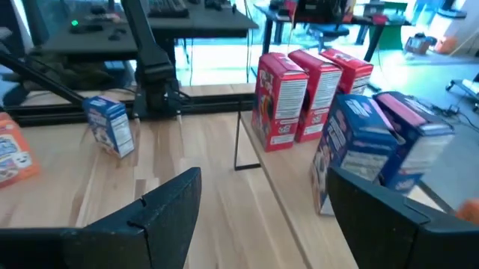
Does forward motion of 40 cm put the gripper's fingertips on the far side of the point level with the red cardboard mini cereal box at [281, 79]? Yes.
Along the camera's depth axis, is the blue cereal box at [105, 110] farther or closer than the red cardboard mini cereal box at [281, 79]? farther
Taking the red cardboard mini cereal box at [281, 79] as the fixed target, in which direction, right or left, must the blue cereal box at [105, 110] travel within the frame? right
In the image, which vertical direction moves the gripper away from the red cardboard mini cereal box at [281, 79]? down
